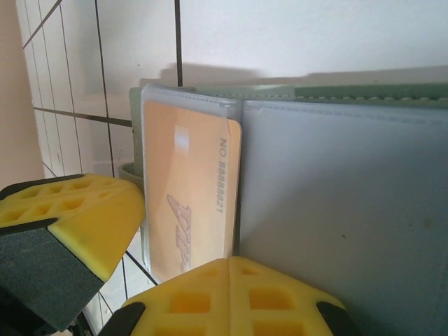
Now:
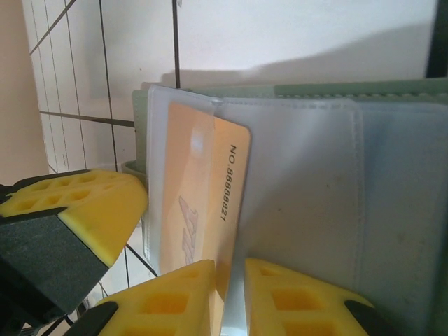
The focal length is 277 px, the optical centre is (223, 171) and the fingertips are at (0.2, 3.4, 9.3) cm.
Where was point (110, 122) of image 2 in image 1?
[107, 121]
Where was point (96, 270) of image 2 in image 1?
[90, 285]
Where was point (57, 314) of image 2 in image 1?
[48, 331]
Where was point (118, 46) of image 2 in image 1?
[114, 41]
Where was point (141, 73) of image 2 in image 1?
[139, 69]
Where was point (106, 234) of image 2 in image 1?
[103, 245]
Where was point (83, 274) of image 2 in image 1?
[76, 290]
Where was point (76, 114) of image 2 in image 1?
[71, 111]
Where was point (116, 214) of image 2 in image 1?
[113, 222]
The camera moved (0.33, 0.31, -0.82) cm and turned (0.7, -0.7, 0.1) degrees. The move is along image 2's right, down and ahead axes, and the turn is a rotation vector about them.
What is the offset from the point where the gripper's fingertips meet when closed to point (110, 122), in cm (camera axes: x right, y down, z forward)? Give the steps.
Same point in image 1: (107, 121)
Lens distortion: small
Corrected for the turn = (107, 121) rotated by (-0.7, 0.7, -0.1) degrees = (111, 125)
Parallax in y = 125 - 122 = 3 px, too small to triangulate
Depth ≈ 21.0 cm
Right of the camera = (x - centre x) × depth / focal length = (110 - 223) × 21.0 / 277 = -8.6 cm
Down from the camera = (y - centre y) × depth / focal length = (122 - 171) × 21.0 / 277 = -3.7 cm
From the fingertips = (right, down, depth) - fingertips = (-8.6, -3.7, 21.0) - (0.2, 3.4, 9.3) = (-8.8, -7.1, 11.7) cm
Would closing now pinch that exact spot? no
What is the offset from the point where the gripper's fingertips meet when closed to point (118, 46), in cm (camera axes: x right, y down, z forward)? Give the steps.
Same point in image 1: (114, 41)
Lens distortion: small
Corrected for the turn = (114, 41) rotated by (-0.7, 0.7, -0.1) degrees = (118, 46)
Parallax in x = 118 - 118 = 0 px, too small to triangulate
Depth ≈ 17.5 cm
Right of the camera = (x - centre x) × depth / focal length = (118 - 223) × 17.5 / 277 = -6.6 cm
Down from the camera = (y - centre y) × depth / focal length = (46 - 171) × 17.5 / 277 = -7.9 cm
From the fingertips = (right, down, depth) - fingertips = (-6.6, -7.9, 17.5) - (0.2, 3.4, 9.3) = (-6.8, -11.3, 8.2) cm
Would closing now pinch that exact spot? no
